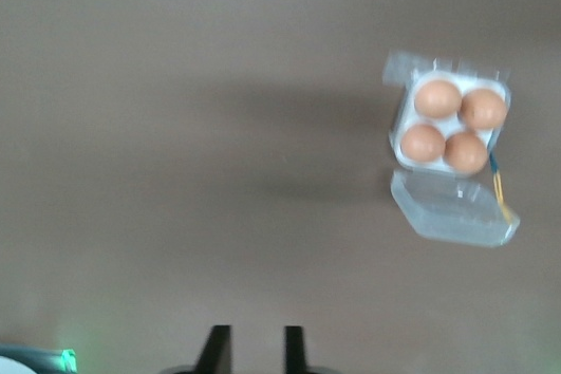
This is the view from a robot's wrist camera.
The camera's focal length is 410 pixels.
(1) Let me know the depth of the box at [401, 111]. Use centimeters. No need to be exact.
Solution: ~44 cm.
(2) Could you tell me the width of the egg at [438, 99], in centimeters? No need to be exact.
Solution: ~4 cm.
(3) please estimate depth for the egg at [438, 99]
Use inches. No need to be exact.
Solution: ~15 in.
